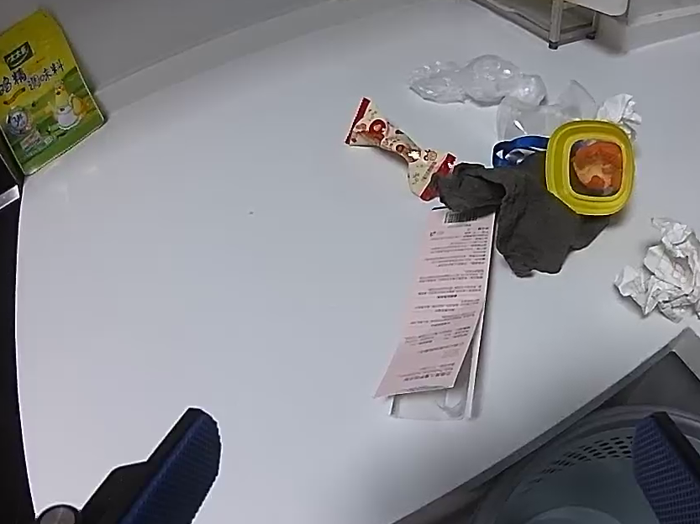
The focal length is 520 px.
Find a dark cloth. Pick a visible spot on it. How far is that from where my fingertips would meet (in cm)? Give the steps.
Where the fingertips would meet: pixel (426, 404), depth: about 13.1 cm
Dark cloth: pixel (536, 227), depth: about 36.4 cm
Forward = object depth - fingertip depth = 36.4 - 13.1 = 23.3 cm
Right of the fingertips: about 7.9 cm
Down from the fingertips: about -6.5 cm
Total distance = sqrt(forward^2 + right^2 + down^2) = sqrt(23.3^2 + 7.9^2 + (-6.5)^2) = 25.4 cm
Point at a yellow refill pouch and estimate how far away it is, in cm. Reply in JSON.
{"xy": [41, 102], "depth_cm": 46.5}
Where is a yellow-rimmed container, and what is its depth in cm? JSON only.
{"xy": [587, 163], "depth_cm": 39.7}
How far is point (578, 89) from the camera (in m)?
0.461
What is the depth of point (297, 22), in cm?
61.9
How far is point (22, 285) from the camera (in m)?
0.382
